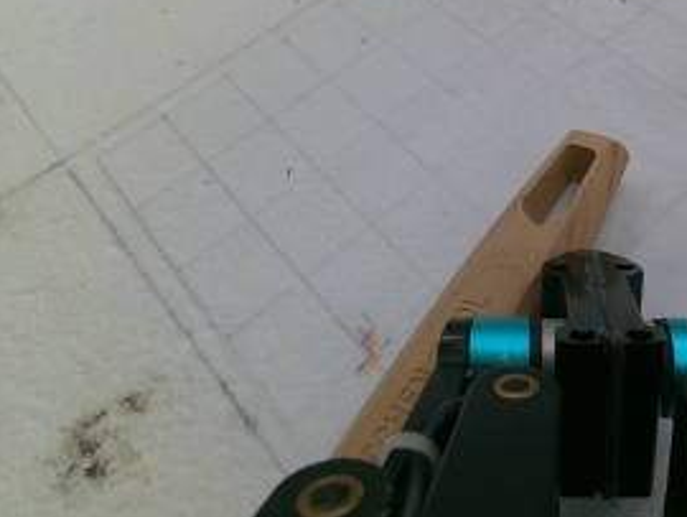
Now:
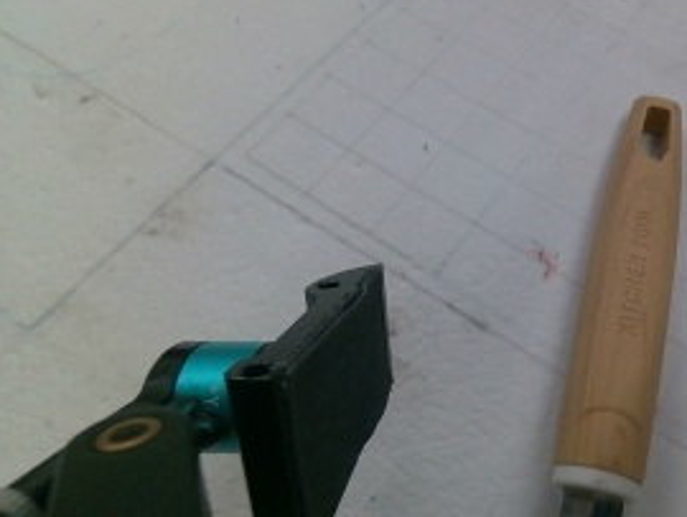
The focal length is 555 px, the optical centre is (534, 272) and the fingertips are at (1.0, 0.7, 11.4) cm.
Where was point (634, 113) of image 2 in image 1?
[554, 152]
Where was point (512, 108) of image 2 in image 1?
[414, 132]
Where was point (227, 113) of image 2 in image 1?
[103, 109]
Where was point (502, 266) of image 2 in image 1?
[311, 343]
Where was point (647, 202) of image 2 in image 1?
[486, 286]
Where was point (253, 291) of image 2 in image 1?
[22, 321]
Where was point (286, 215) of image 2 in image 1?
[102, 234]
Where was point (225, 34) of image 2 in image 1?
[145, 24]
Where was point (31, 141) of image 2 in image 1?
out of view
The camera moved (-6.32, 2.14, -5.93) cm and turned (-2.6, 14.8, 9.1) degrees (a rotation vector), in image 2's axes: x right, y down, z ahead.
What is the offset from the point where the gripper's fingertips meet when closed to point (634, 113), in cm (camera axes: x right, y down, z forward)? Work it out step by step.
Match in image 1: (554, 152)
Lens distortion: small
Without the rotation = (554, 152) rotated by (2.6, -14.8, -9.1) degrees = (386, 131)
Disparity in x = 386 − 634 = -248 px
Pixels from centre = 386 − 534 = -148 px
Depth = (focal length × move right − pixels from centre × move ahead) / disparity = (555 × (-6.32) − (-148) × (-5.93)) / (-248) = (-3507.6 − 877.64) / (-248) = -4385.24 / (-248) = 17.7 cm
Right of the camera = (x − centre x) × depth / focal length = (634 − 534) × 17.7 / 555 = 3.2 cm
Down from the camera = (y − centre y) × depth / focal length = (113 − 272) × 17.7 / 555 = -5.1 cm
From the fingertips = (right, down, depth) − fingertips = (3.2, -5.1, 17.7) − (1.0, 0.7, 11.4) = (2.2, -5.8, 6.3) cm
Would closing now pinch that exact spot? no
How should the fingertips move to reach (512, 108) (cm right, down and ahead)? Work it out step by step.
Match in image 1: (414, 132)
Lens distortion: small
Without the rotation = (414, 132) rotated by (2.6, -14.8, -9.1) degrees = (223, 124)
Disparity in x = 223 − 512 = -289 px
Pixels from centre = 223 − 534 = -311 px
Depth = (focal length × move right − pixels from centre × move ahead) / disparity = (555 × (-6.32) − (-311) × (-5.93)) / (-289) = (-3507.6 − 1844.23) / (-289) = -5351.83 / (-289) = 18.5 cm
Right of the camera = (x − centre x) × depth / focal length = (512 − 534) × 18.5 / 555 = -0.7 cm
Down from the camera = (y − centre y) × depth / focal length = (108 − 272) × 18.5 / 555 = -5.5 cm
From the fingertips = (right, down, depth) − fingertips = (-0.7, -5.5, 18.5) − (1.0, 0.7, 11.4) = (-1.7, -6.2, 7.1) cm
Would closing now pinch that exact spot? no
